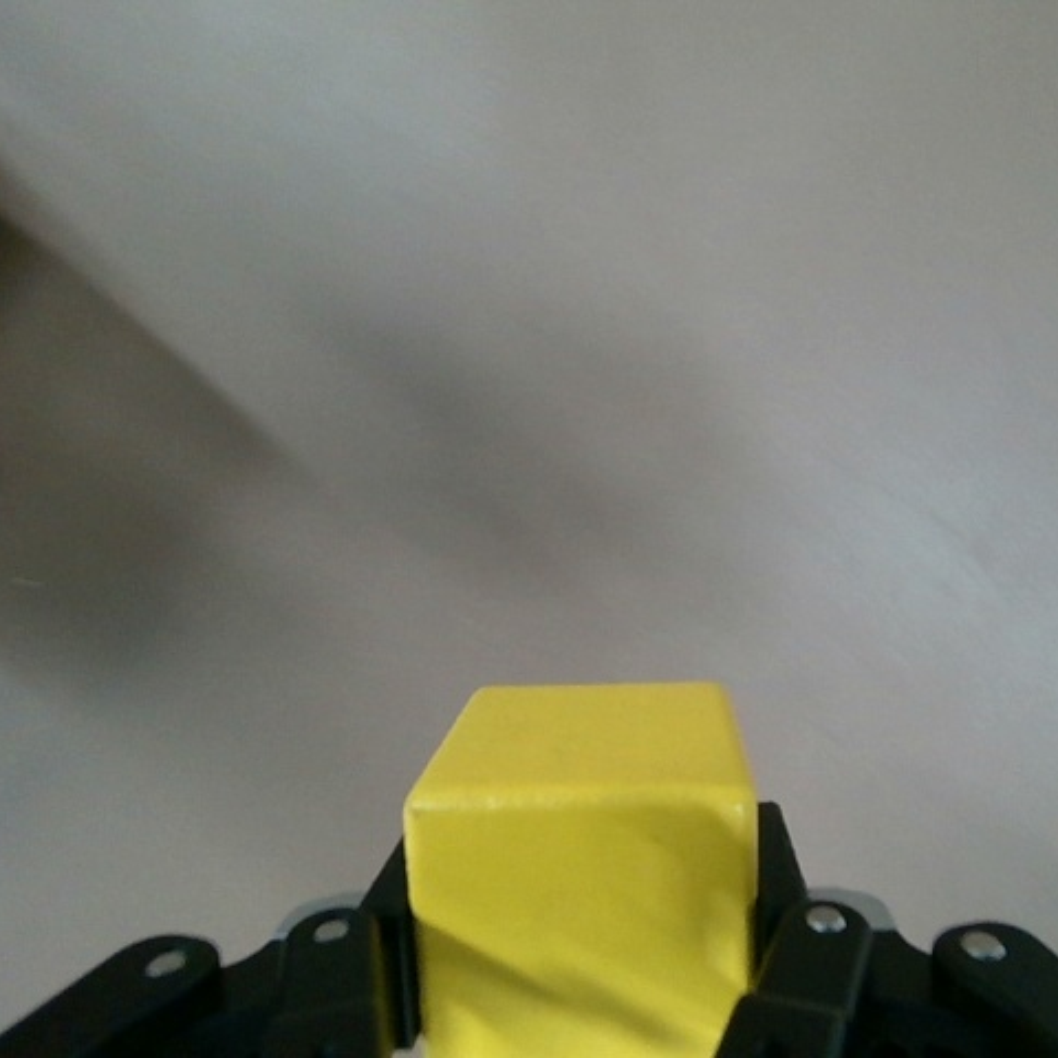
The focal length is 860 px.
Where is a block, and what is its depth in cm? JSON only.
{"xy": [585, 816], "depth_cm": 11.3}
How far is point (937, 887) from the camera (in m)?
0.374
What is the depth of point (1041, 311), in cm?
34.5
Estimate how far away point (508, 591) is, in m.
0.375
